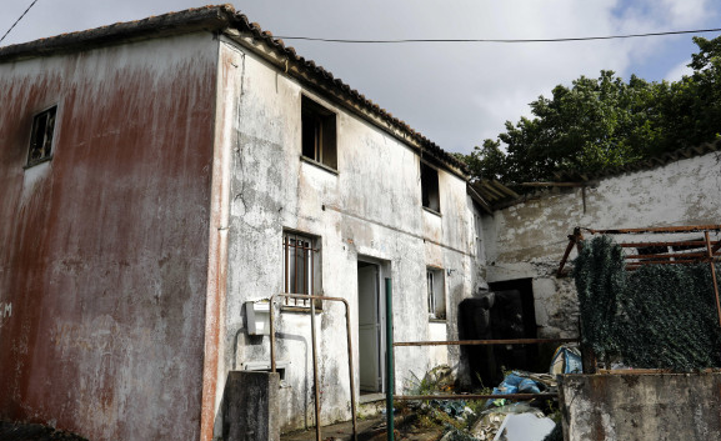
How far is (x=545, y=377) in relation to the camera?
9101 mm

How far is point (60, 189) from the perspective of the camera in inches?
283

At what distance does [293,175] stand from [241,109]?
1.23 m

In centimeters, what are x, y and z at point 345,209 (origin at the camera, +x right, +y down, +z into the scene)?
(-26, -19, 817)

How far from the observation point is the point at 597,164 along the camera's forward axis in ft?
60.8

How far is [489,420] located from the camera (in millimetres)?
7095

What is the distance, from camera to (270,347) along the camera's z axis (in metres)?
5.96

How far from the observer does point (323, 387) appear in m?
6.94

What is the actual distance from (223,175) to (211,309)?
1.63 metres

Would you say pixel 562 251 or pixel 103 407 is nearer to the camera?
pixel 103 407

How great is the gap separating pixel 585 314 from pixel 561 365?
489 centimetres

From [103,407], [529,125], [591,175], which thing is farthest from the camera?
[529,125]

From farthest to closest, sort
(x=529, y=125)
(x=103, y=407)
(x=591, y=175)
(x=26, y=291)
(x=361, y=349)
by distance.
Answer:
(x=529, y=125)
(x=591, y=175)
(x=361, y=349)
(x=26, y=291)
(x=103, y=407)

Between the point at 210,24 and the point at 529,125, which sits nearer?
the point at 210,24

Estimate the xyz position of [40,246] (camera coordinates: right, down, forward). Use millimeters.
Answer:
(-4866, 397, 7116)

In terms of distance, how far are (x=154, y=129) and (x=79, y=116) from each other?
1892 mm

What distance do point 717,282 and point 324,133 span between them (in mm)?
5735

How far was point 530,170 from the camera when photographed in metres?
20.4

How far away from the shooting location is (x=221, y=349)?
17.8 feet

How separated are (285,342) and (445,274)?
18.2 feet

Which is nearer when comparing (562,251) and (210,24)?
(210,24)

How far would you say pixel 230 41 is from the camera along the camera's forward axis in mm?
6439

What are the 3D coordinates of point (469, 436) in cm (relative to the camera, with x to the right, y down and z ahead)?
(134, 269, 620)
